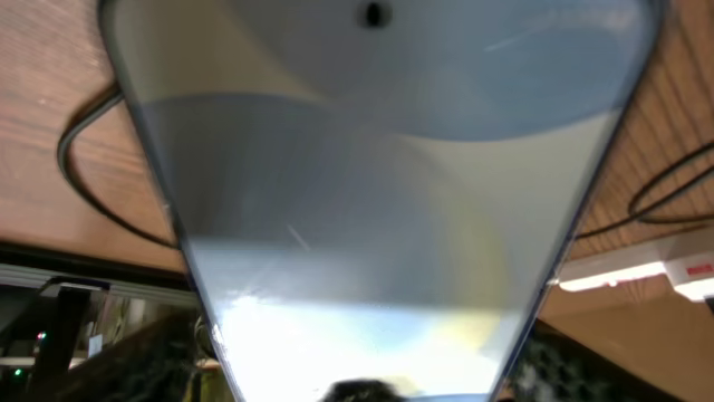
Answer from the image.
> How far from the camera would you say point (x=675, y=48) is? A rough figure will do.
6 in
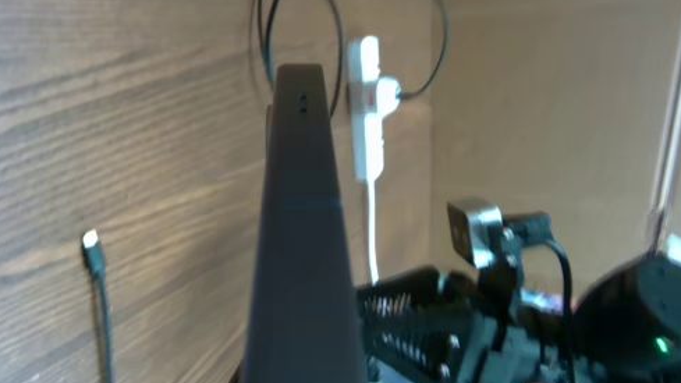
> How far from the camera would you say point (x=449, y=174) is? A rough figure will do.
42 in
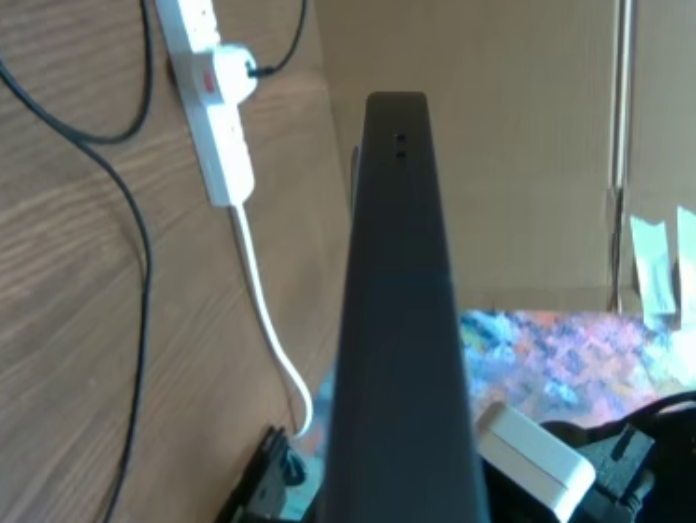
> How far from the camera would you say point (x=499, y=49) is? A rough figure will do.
34 in
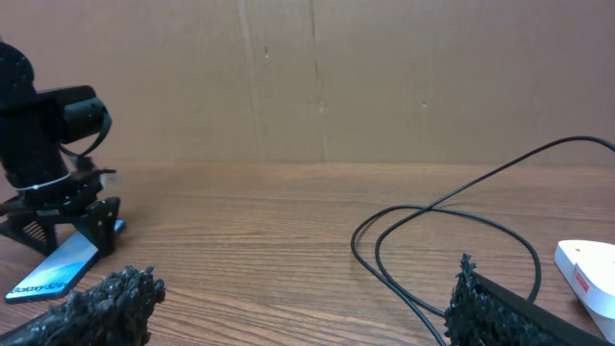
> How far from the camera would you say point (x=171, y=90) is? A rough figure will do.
28 in
